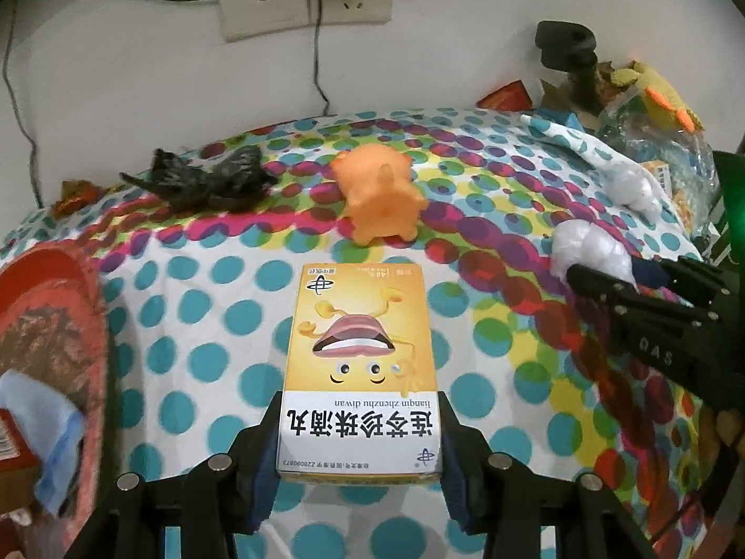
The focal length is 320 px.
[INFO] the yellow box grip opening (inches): 2.1
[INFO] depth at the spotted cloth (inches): 7.3
